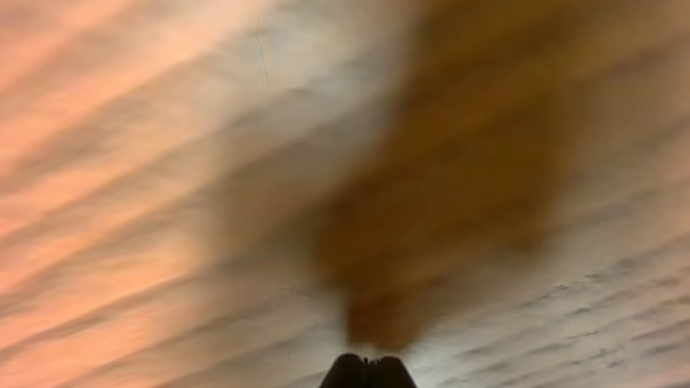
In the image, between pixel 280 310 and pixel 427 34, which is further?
pixel 280 310

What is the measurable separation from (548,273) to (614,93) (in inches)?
1.21

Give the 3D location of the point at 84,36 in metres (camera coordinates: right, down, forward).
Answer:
(-0.040, -0.024, 0.089)

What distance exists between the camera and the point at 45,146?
3.79 inches

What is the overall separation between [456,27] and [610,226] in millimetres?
40

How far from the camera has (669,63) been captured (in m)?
0.080

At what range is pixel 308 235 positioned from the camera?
97 millimetres

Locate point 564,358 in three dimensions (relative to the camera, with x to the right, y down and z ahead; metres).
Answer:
(0.038, 0.029, 0.099)

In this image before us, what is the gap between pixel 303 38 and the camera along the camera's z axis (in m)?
0.085

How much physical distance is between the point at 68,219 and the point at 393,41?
0.063 m

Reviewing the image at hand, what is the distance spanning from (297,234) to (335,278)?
10 millimetres

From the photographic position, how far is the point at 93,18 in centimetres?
8.8

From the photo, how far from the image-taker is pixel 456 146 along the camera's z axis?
8.8 centimetres

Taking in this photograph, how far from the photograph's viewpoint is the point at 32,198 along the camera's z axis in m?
0.100

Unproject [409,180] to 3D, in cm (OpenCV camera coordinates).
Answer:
(1.0, -0.2, 9.1)

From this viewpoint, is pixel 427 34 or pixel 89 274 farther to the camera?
pixel 89 274

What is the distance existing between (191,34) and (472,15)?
1.64 inches

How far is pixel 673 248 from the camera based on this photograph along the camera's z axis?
0.090 metres

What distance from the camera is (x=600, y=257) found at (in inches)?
3.62

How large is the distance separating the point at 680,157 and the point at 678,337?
1.26 inches
